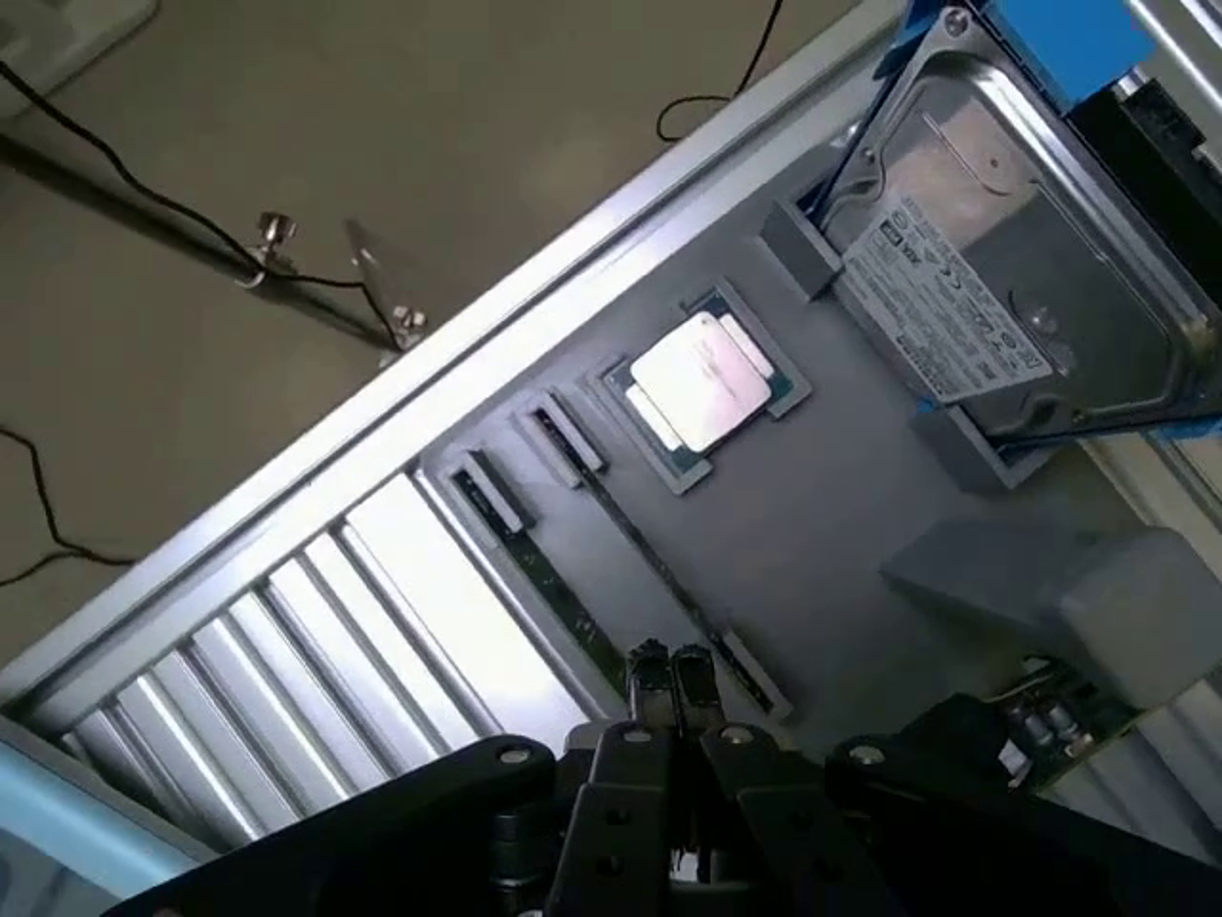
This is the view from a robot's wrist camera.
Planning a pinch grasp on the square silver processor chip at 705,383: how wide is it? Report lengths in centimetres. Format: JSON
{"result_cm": 4.9}
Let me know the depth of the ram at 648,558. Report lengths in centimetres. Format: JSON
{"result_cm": 28.7}
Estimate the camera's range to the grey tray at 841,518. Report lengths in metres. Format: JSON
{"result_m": 0.285}
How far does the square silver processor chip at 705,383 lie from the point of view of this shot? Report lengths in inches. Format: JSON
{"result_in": 10.9}
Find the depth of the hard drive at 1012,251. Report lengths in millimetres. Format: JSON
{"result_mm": 172}
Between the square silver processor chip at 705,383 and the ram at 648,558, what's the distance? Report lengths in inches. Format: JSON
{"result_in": 2.7}
